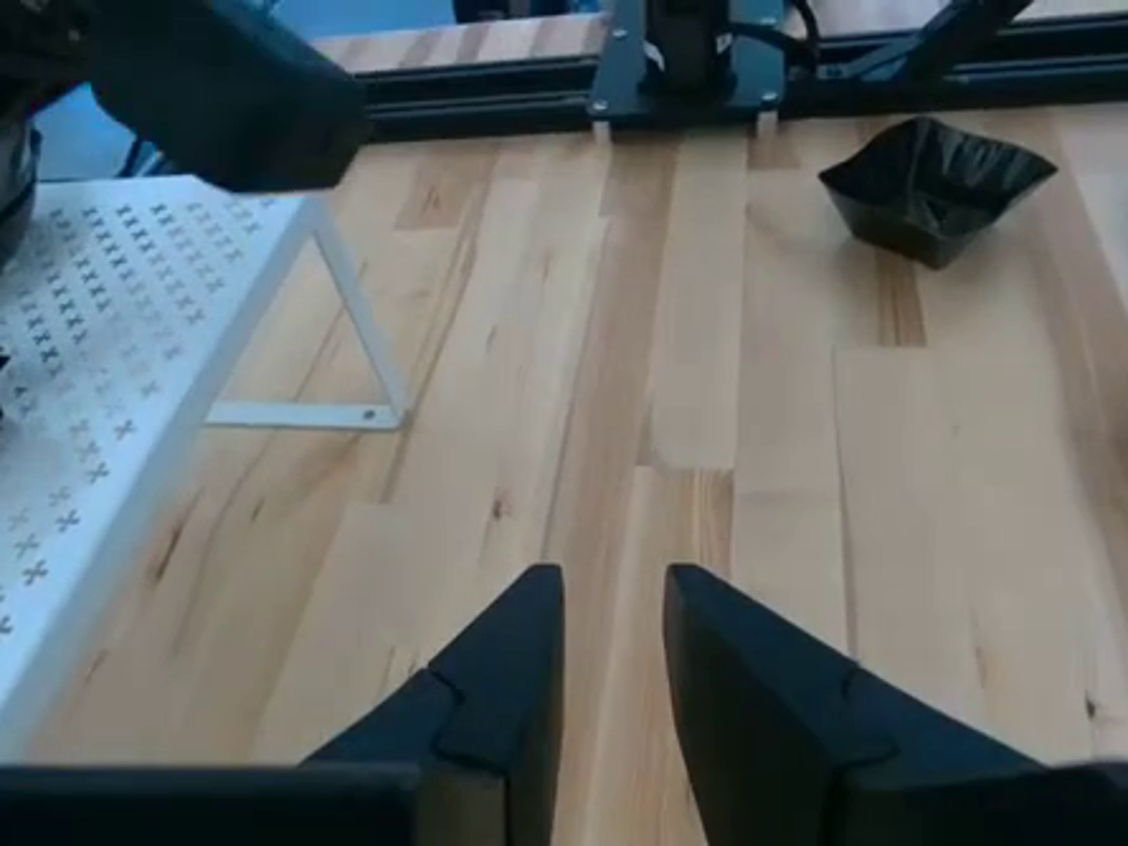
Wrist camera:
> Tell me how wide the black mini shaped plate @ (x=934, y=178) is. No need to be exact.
8 cm
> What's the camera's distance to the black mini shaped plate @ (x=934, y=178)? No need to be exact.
44 cm
